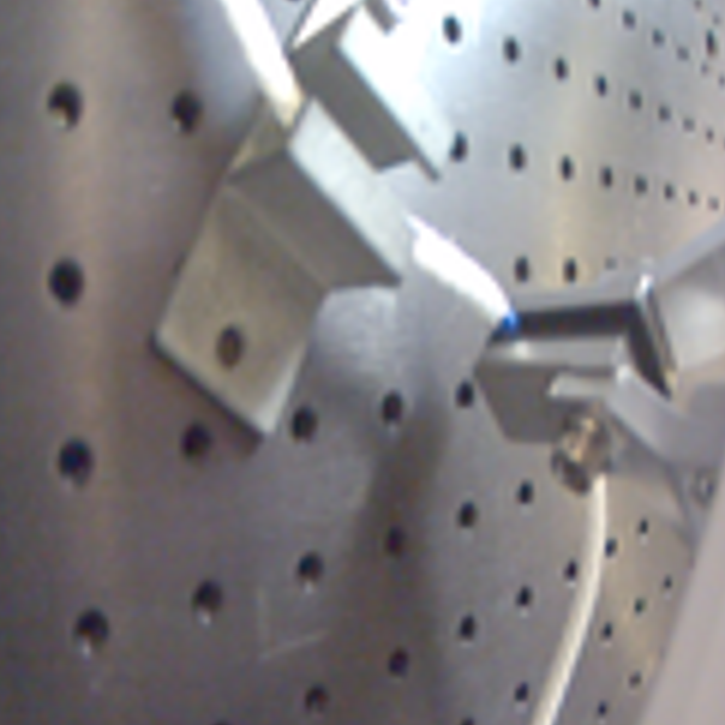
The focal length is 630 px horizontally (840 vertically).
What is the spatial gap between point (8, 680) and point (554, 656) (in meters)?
0.16

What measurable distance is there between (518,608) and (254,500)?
0.10 m

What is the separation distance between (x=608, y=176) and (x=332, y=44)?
138 mm

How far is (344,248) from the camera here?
0.12 meters

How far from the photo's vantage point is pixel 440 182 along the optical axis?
6.24 inches

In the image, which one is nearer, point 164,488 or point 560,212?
point 164,488

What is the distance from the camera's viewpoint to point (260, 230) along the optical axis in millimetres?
125

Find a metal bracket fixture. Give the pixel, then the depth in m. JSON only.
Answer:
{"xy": [290, 236], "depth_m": 0.124}

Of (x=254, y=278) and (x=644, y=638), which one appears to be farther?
(x=644, y=638)

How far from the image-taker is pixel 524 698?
189 mm

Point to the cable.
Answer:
[590, 596]

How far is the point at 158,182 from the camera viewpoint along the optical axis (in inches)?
4.55

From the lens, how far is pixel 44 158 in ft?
0.34

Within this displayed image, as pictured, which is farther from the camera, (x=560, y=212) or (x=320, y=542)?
(x=560, y=212)

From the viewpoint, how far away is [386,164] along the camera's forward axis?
5.33 inches

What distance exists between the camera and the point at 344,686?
14.5cm

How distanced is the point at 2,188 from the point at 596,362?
108 mm

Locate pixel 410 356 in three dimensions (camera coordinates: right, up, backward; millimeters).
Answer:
(12, 1, -154)

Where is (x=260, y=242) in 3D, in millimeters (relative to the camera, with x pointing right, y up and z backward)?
(-21, 18, -125)
